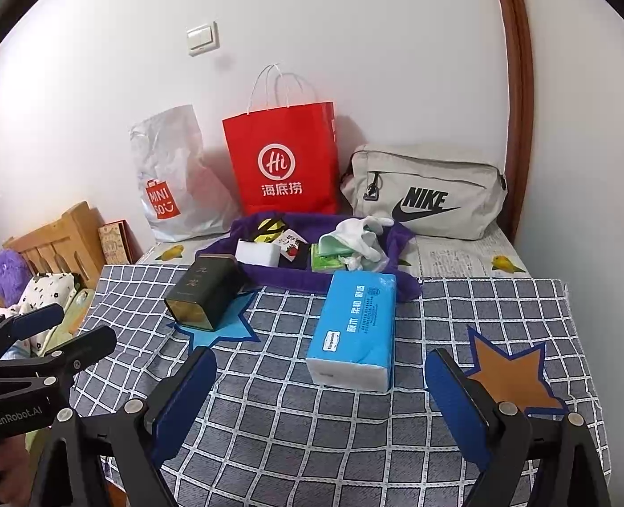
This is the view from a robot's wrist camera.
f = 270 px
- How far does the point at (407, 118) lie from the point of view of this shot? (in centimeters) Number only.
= 59.5
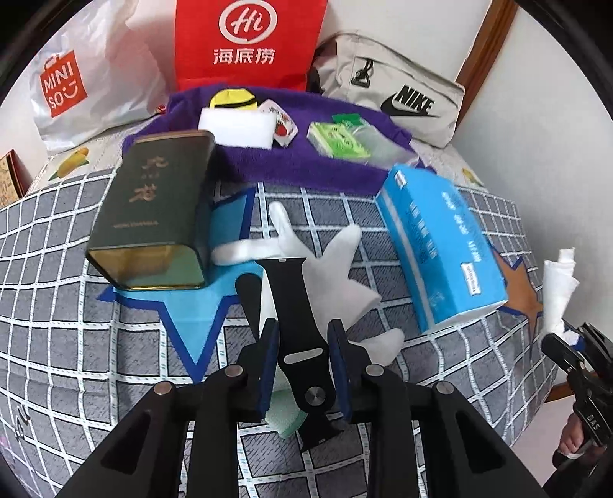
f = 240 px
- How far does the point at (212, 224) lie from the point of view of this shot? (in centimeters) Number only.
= 19.1
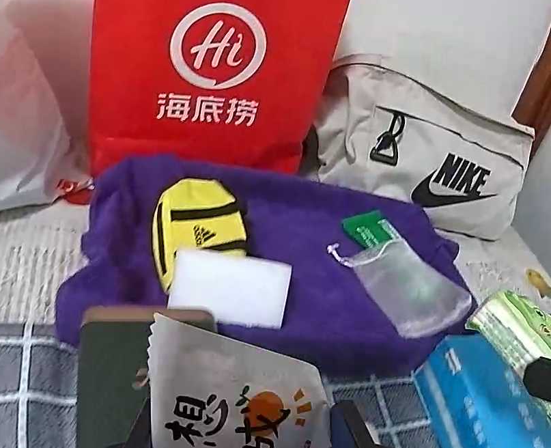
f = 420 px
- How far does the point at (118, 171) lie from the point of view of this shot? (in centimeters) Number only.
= 36.2
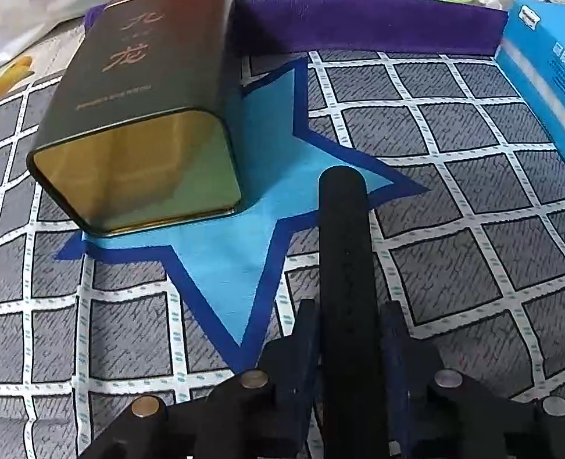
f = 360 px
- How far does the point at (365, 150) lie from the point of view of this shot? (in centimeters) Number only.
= 16.2
